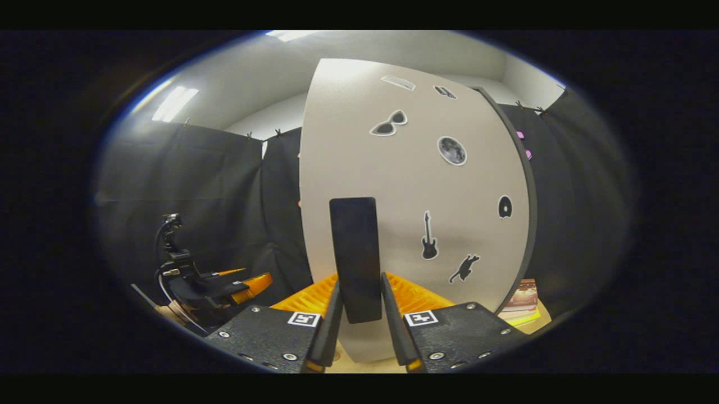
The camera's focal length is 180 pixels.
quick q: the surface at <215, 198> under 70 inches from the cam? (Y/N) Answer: Y
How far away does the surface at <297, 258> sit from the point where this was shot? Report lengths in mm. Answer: Around 1036 millimeters
